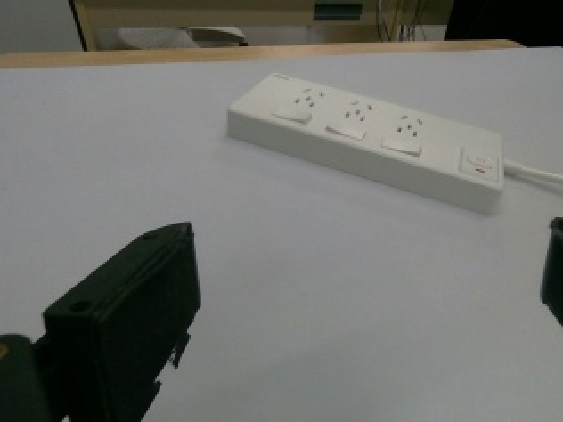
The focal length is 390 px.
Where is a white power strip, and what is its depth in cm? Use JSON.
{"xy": [433, 155], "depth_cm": 28.5}
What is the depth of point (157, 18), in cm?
129.0
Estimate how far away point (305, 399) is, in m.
0.167
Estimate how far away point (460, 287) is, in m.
0.227
